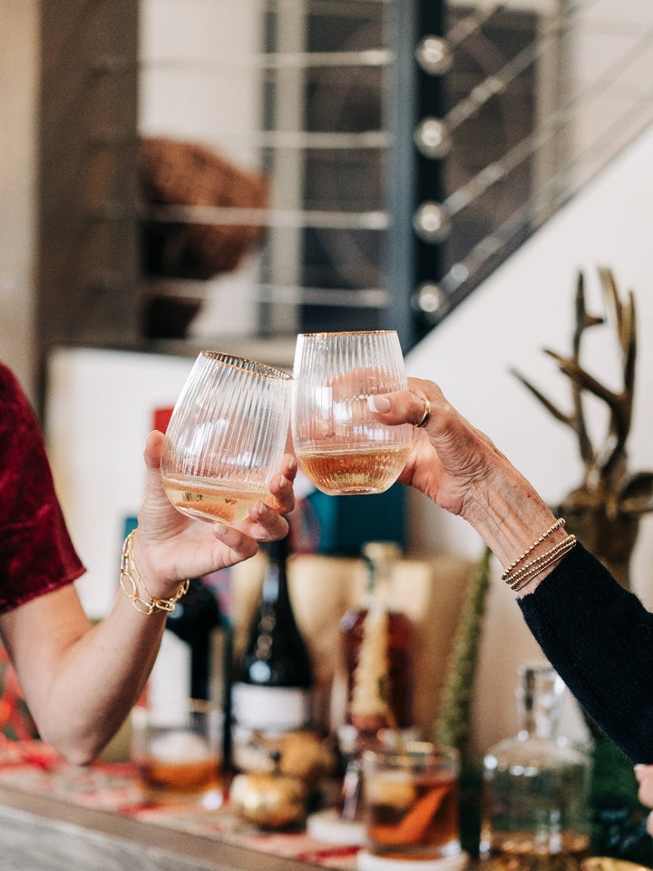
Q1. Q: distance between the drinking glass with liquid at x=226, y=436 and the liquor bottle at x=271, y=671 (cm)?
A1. Estimated: 60.0 cm.

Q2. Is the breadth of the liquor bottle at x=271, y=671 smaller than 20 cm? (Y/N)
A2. Y.

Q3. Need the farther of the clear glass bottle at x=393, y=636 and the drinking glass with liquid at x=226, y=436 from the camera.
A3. The clear glass bottle, it's more distant.

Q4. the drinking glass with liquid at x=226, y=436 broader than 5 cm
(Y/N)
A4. Y.

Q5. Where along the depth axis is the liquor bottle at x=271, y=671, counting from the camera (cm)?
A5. Approximately 176.3 cm.

